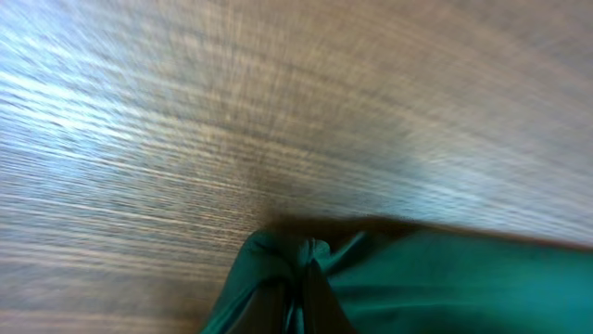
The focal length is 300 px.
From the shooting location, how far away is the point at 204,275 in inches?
4.15

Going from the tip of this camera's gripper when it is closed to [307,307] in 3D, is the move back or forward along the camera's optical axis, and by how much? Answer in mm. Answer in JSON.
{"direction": "back", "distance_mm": 30}

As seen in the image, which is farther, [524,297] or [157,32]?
[524,297]

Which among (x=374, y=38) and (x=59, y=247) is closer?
(x=59, y=247)

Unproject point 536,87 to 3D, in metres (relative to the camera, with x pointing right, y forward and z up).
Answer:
(0.113, 0.141, 0.038)

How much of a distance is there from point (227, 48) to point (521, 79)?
132 millimetres

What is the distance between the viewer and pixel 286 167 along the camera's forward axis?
11.0 cm

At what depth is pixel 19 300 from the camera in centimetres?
9.0

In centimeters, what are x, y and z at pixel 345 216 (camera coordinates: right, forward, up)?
(1.9, 11.9, -1.9)

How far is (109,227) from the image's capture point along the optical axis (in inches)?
3.76

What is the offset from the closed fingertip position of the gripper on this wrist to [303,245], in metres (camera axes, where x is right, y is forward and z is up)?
(0.003, 0.015, 0.005)

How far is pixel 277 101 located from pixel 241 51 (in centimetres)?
2.1

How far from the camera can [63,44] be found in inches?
3.44

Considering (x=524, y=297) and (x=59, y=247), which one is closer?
(x=59, y=247)

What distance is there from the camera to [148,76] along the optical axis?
0.310ft

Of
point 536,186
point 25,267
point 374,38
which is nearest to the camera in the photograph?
point 25,267

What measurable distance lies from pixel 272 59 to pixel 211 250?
70 mm

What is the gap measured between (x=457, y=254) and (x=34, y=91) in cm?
16.8

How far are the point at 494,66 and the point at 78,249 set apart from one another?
0.578 feet

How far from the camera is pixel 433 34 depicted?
0.400 ft

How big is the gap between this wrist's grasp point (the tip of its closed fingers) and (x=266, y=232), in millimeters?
21

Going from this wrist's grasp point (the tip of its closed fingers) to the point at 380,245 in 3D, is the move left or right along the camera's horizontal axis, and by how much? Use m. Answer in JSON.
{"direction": "right", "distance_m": 0.035}

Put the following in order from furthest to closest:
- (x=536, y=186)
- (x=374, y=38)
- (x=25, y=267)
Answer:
1. (x=536, y=186)
2. (x=374, y=38)
3. (x=25, y=267)

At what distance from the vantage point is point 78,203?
0.092 meters

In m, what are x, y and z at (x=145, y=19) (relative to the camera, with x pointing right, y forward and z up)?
(-0.047, 0.093, 0.046)

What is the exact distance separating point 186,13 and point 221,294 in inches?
3.74

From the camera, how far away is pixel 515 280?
148mm
